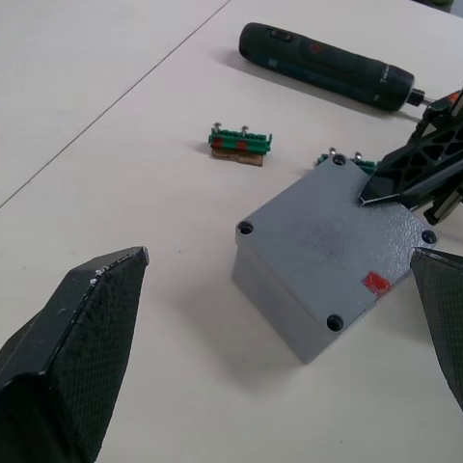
Input: Longest side of the electric screwdriver at (x=325, y=67) — how long, in mm? Digits only.
Output: 172
